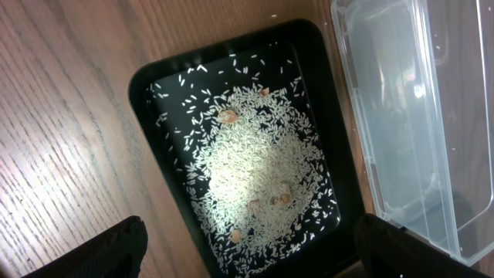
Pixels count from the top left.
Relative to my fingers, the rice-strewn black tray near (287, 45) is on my right.
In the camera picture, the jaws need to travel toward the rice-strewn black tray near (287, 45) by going up.
